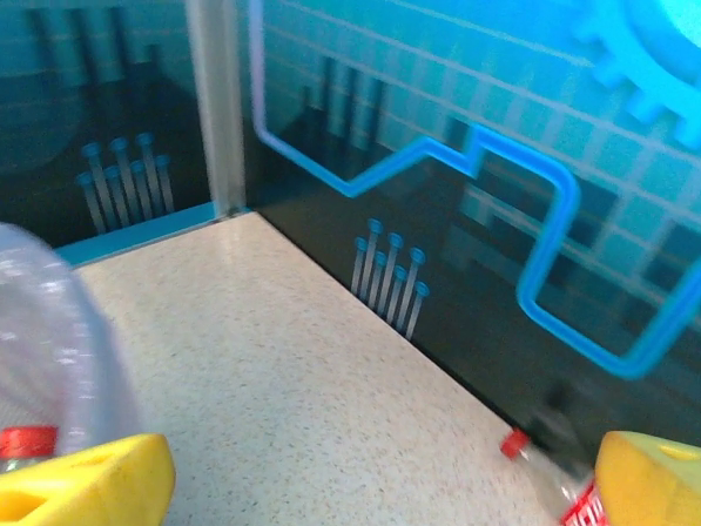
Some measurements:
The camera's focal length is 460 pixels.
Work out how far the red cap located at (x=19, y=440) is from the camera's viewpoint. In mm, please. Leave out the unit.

266

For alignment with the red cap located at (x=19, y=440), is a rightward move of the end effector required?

No

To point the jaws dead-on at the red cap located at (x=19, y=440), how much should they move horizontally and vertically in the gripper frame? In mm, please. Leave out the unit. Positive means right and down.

(-211, 126)

